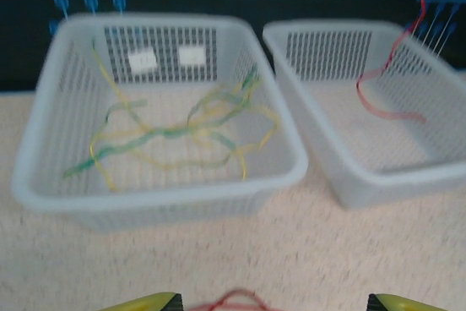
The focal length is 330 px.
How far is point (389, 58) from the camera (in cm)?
58.9
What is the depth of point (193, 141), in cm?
46.8
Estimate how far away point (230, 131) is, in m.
0.49
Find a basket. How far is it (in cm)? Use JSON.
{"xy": [165, 61], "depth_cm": 51.4}
